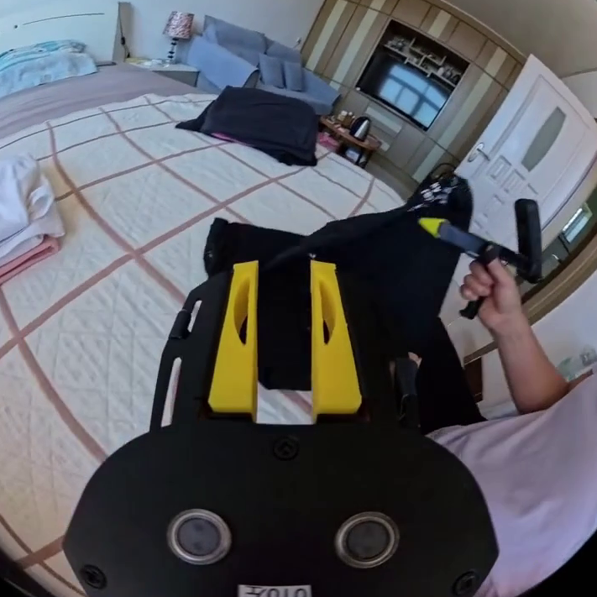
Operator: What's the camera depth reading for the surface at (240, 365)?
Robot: about 2.9 inches
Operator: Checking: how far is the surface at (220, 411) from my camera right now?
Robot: about 2.5 inches
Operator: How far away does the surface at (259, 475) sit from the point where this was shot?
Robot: about 1.8 inches
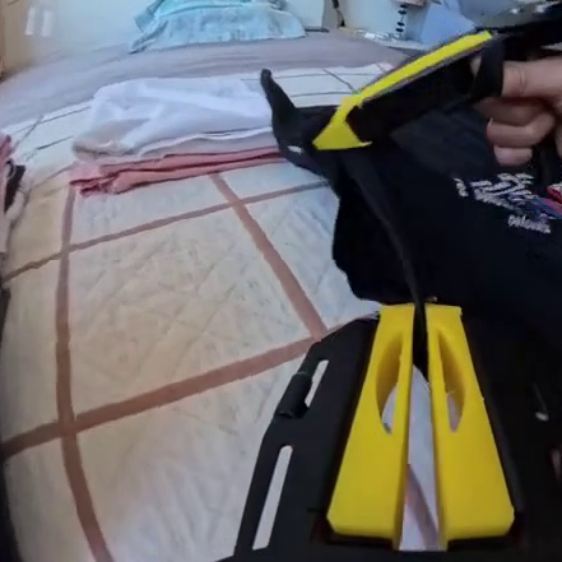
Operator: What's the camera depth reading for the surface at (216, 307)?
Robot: about 10.1 inches
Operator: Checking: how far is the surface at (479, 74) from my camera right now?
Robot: about 5.8 inches
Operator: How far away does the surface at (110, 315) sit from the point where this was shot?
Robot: about 10.2 inches
